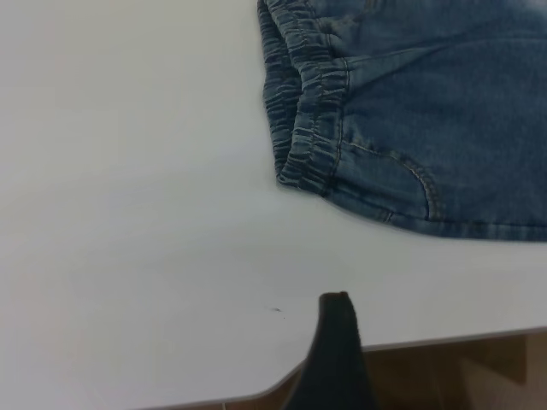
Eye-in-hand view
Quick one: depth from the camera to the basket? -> No basket in view, so I can't say.
